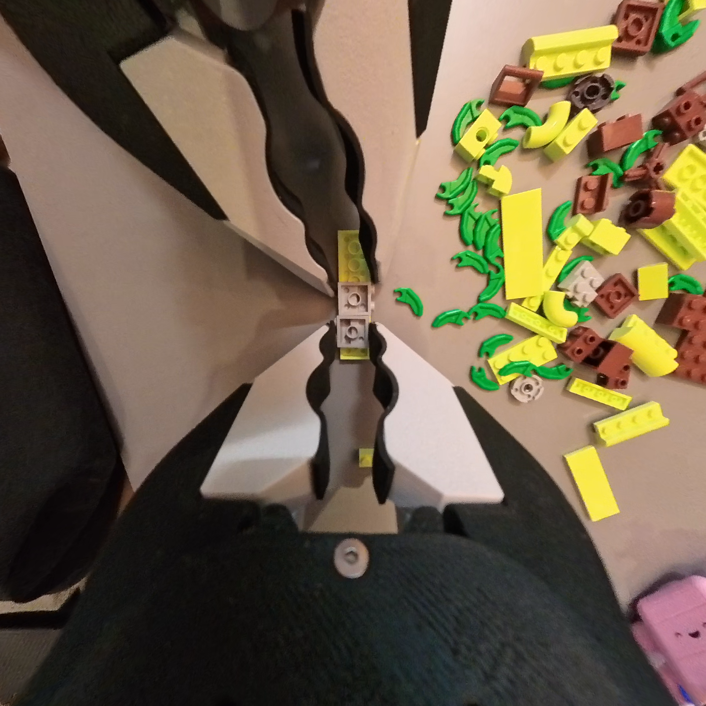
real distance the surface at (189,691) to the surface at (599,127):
209 mm
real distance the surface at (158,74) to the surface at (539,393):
192 mm
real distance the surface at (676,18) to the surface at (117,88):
206 mm
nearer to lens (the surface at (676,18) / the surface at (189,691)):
the surface at (189,691)
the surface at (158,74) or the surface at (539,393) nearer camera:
the surface at (158,74)
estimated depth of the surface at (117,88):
68 mm
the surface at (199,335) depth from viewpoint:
163 mm
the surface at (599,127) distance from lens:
128 mm
